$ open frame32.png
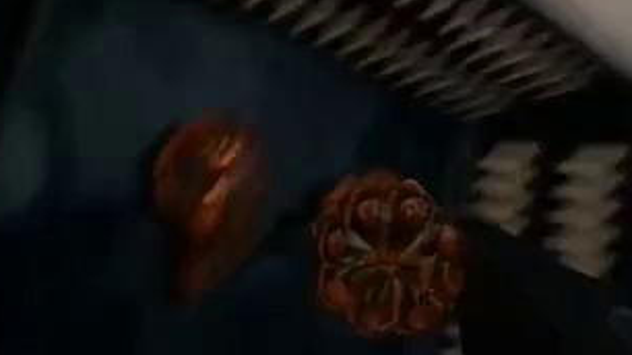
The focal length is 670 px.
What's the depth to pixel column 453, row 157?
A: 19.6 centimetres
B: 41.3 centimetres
A
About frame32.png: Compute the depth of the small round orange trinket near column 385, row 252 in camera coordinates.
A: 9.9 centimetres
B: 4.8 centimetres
A
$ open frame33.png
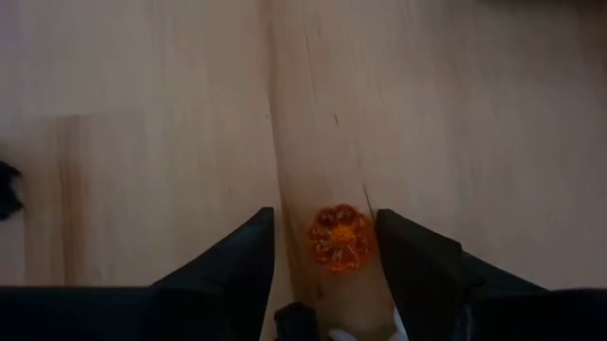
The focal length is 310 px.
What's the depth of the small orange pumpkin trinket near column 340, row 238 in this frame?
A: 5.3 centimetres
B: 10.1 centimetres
B
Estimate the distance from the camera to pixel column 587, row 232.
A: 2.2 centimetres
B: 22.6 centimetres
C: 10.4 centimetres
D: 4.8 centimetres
C
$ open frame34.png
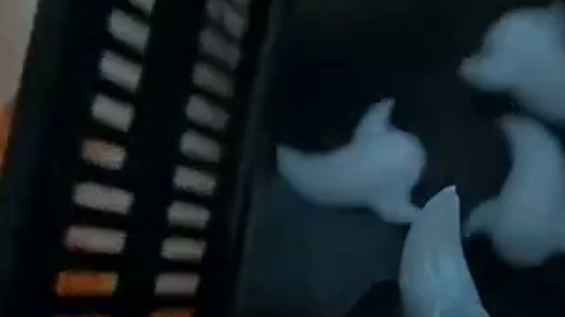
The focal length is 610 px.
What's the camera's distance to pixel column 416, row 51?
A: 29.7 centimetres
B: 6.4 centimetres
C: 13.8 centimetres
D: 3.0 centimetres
C
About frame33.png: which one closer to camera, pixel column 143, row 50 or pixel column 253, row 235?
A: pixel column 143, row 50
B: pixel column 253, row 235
B
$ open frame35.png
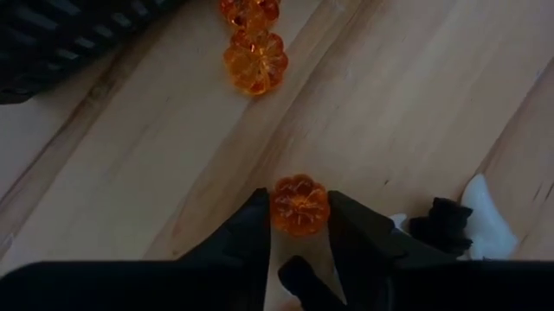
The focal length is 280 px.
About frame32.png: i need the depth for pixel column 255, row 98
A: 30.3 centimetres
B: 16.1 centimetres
B
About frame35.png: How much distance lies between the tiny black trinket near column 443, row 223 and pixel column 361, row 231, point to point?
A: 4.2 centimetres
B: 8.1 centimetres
A
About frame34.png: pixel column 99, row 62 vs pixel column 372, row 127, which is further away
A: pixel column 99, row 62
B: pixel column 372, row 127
B
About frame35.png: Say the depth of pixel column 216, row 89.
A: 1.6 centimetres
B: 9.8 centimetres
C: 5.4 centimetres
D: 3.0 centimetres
B
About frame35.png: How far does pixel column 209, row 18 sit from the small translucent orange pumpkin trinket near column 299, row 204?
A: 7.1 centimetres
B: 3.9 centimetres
A
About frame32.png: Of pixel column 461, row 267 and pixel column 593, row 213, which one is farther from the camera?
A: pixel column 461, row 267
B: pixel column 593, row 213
B
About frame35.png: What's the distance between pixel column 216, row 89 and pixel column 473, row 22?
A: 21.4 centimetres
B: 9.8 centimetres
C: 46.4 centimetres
B
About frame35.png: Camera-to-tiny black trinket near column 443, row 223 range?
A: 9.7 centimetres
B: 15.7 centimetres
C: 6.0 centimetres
A
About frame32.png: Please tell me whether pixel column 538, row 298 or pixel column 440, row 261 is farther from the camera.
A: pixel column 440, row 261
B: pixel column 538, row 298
A
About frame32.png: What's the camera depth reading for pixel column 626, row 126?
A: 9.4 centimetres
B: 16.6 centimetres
B
